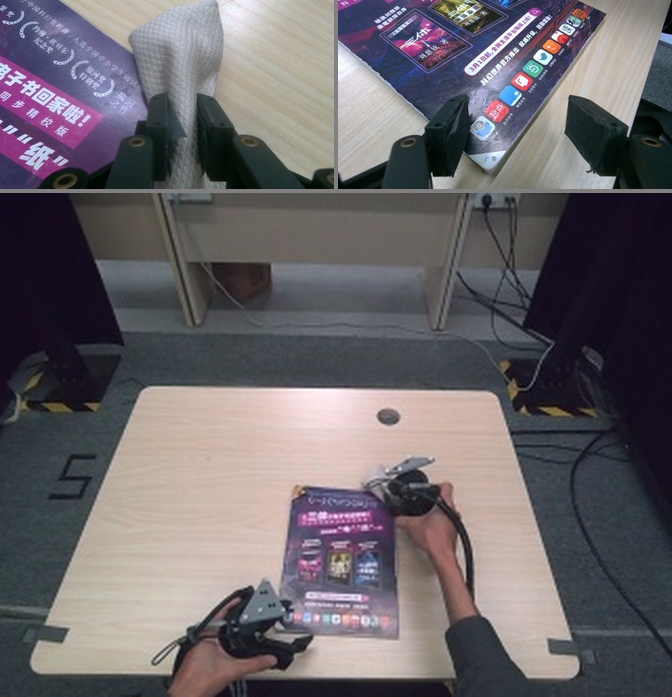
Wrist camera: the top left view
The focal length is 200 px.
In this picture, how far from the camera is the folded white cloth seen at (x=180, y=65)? 9.3 cm
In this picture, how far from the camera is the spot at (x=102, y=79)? 12.1 cm
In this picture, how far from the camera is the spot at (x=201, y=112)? 8.4 cm
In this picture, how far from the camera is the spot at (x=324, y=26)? 17.4 cm
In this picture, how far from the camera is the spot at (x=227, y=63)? 14.7 cm
